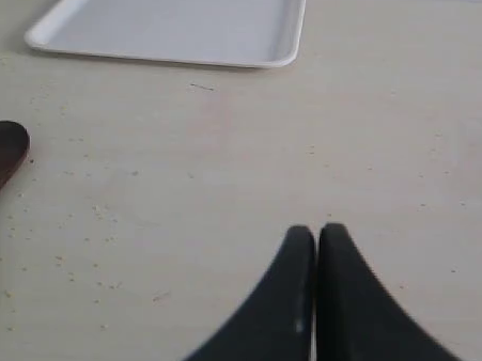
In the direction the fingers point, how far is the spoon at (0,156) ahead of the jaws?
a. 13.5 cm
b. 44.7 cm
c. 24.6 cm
c
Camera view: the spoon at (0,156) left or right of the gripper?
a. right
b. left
b
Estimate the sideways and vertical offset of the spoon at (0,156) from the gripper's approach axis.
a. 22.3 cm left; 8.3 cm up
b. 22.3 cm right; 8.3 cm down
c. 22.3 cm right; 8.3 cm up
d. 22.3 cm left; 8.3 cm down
d
